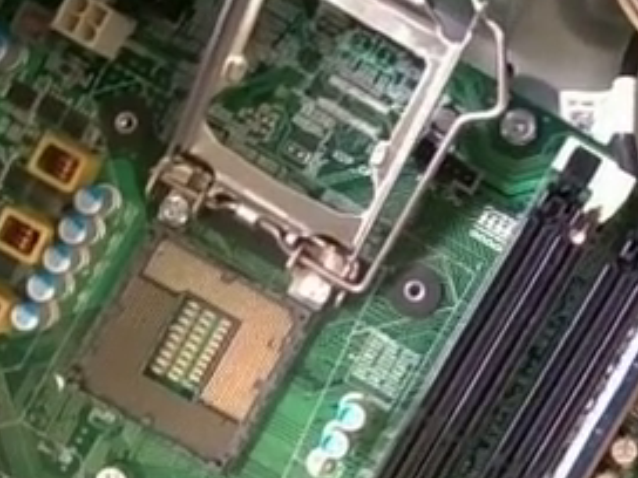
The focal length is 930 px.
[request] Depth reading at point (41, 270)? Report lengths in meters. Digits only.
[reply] 0.220
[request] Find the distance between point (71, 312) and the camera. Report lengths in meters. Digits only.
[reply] 0.222
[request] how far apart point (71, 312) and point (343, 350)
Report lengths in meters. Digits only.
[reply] 0.063
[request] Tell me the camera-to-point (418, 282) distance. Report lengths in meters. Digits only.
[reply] 0.209
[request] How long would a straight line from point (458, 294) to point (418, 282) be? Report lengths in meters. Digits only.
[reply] 0.009
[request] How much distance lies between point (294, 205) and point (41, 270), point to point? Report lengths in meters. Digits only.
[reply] 0.060
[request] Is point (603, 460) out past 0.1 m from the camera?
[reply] yep
